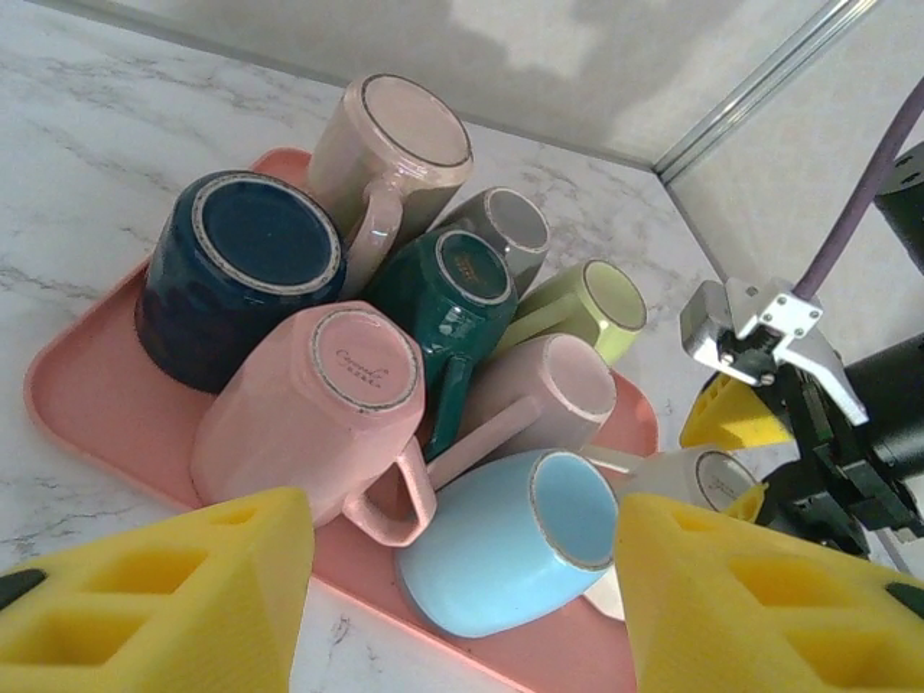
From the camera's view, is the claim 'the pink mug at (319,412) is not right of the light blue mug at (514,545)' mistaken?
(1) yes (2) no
(2) no
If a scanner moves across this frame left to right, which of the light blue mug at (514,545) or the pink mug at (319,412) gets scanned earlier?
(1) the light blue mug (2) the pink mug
(2) the pink mug
